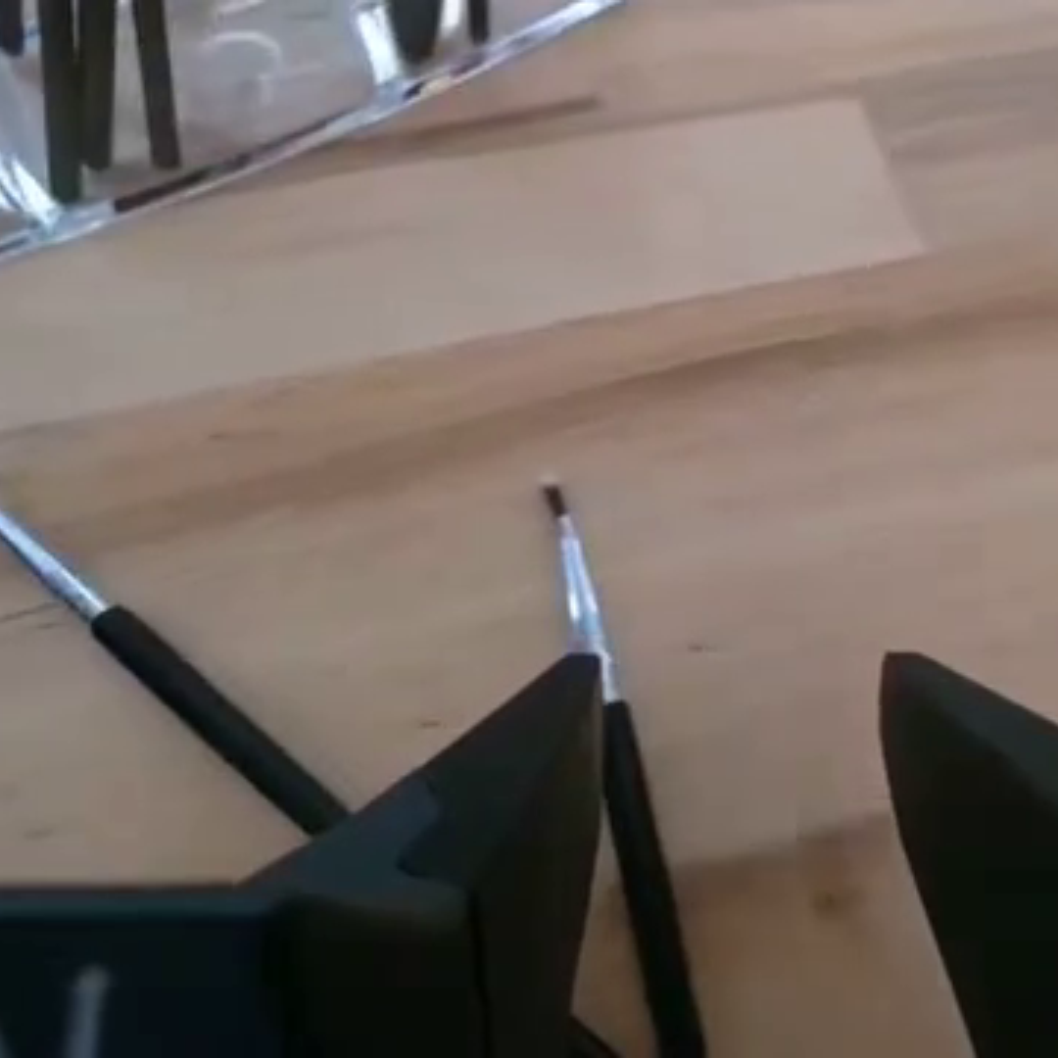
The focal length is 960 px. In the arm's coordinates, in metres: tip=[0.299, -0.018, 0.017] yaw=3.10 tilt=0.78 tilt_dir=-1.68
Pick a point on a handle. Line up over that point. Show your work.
Handle: pixel (627, 789)
Where the gripper would land: (725, 752)
Error right in the picture: about -0.014 m
Error up in the picture: about -0.006 m
Picture right, in the arm's axes = (cos(yaw), sin(yaw)) = (cos(3.10), sin(3.10)) = (-0.999, 0.042)
Picture up, in the arm's axes = (-sin(yaw), cos(yaw)) = (-0.042, -0.999)
Move = error right * picture right + error up * picture up = -0.014 * (-0.999, 0.042) + (-0.006) * (-0.042, -0.999) = (0.014, 0.005) m
Goal = tip + move = (0.299, -0.018) + (0.014, 0.005) = (0.313, -0.013) m
Distance to move = sqrt(0.014^2 + 0.005^2) = 0.015 m
Lined up before moving (within 0.02 m)? 0.015 < 0.02, so yes
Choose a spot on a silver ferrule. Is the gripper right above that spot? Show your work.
Silver ferrule: pixel (45, 562)
Where the gripper would land: (725, 752)
Error right in the picture: about -0.102 m
Error up in the picture: about 0.028 m
Picture right, in the arm's axes = (cos(yaw), sin(yaw)) = (cos(3.10), sin(3.10)) = (-0.999, 0.042)
Picture up, in the arm's axes = (-sin(yaw), cos(yaw)) = (-0.042, -0.999)
Move = error right * picture right + error up * picture up = -0.102 * (-0.999, 0.042) + 0.028 * (-0.042, -0.999) = (0.101, -0.032) m
Goal = tip + move = (0.299, -0.018) + (0.101, -0.032) = (0.400, -0.050) m
Distance to move = sqrt(0.101^2 + (-0.032)^2) = 0.106 m
Lined up (within 0.02 m)? 0.106 >= 0.02, so no
